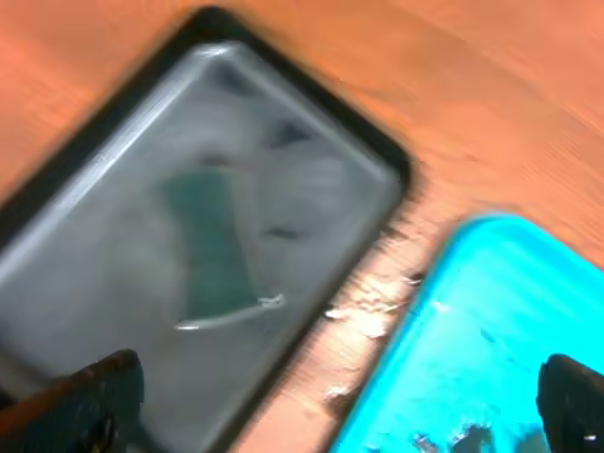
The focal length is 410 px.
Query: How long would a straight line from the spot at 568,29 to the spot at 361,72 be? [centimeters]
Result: 20 centimeters.
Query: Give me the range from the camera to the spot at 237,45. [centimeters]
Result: 30 centimeters.
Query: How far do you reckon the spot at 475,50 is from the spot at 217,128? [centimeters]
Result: 22 centimeters.
